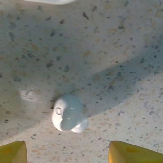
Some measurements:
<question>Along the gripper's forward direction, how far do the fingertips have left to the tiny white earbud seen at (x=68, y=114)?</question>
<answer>0.015 meters</answer>
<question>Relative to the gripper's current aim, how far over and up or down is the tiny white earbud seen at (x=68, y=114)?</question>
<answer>0.001 meters to the right, 0.012 meters up</answer>
